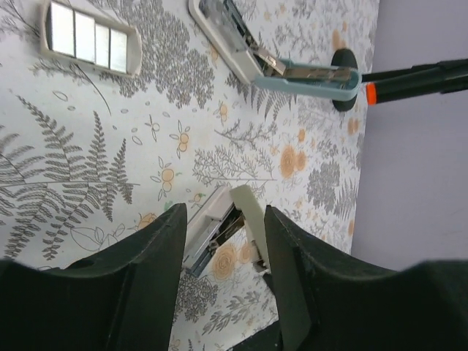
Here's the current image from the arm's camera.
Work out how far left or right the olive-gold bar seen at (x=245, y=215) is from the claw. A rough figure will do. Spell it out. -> Right sixteen millimetres
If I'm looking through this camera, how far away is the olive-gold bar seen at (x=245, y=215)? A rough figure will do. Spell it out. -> Two hundred fifty-five millimetres
